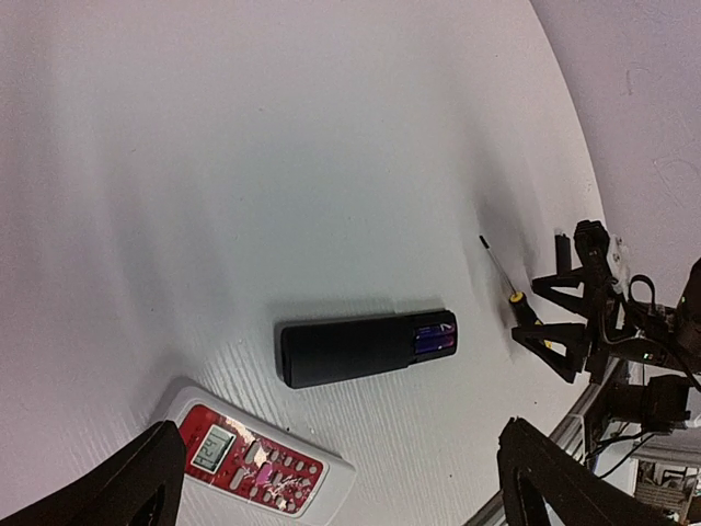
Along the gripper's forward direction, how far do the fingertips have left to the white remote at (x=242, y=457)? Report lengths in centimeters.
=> 6.0 cm
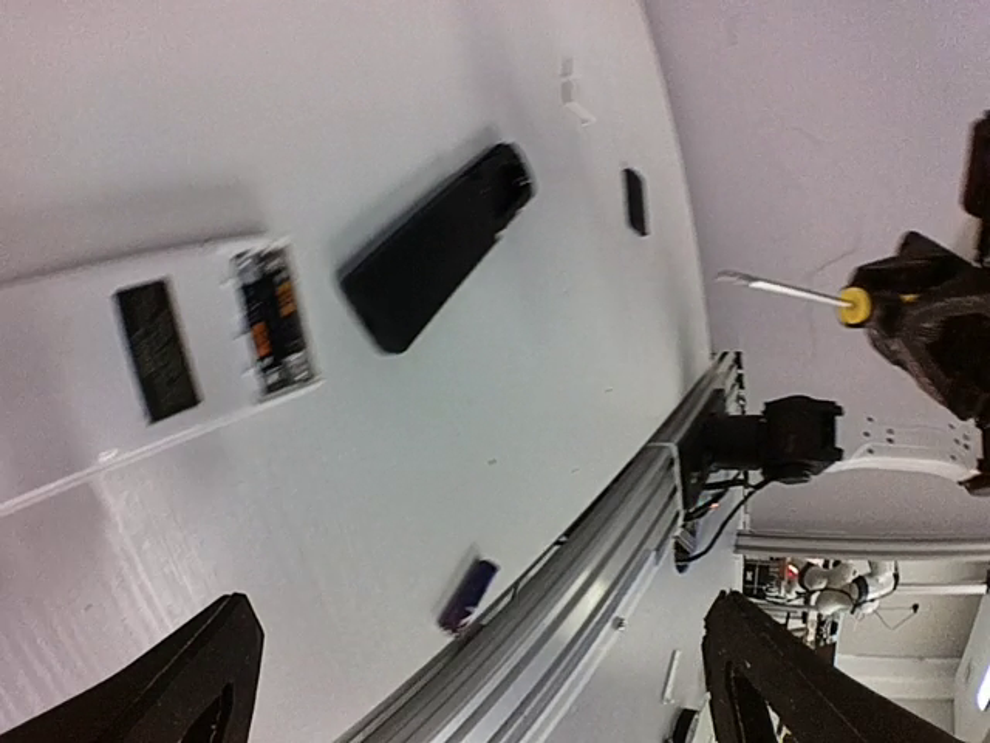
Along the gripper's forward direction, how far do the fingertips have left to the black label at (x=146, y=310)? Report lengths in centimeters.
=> 5.5 cm
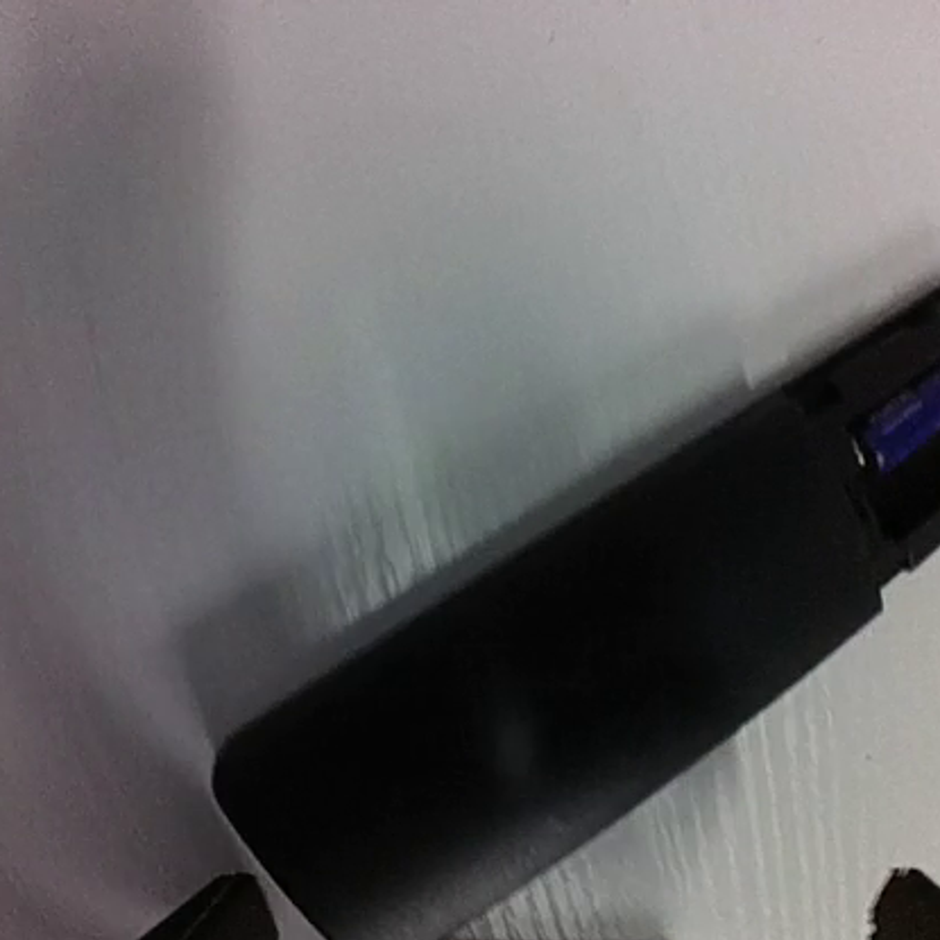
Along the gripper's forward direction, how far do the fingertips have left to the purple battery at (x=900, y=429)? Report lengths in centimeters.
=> 4.8 cm
